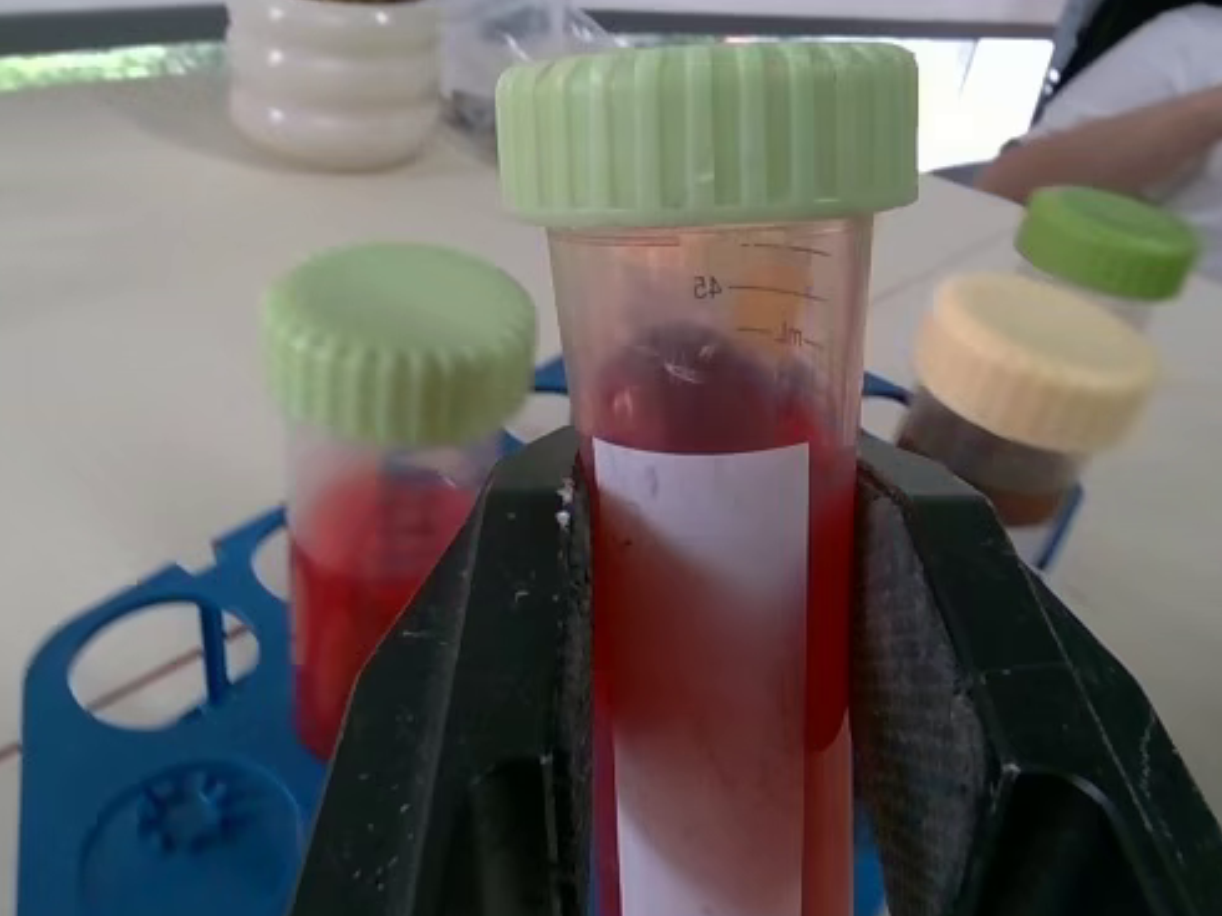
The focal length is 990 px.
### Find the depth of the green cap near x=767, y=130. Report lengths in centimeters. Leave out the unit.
6.8

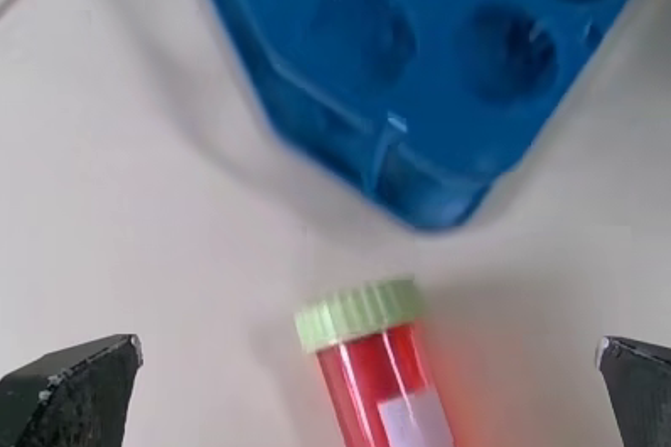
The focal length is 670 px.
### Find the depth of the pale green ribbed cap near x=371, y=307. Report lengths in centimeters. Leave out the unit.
17.5

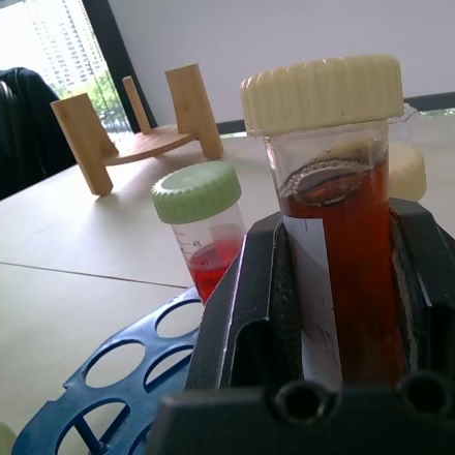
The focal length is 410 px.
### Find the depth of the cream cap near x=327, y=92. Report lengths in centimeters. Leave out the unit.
7.1

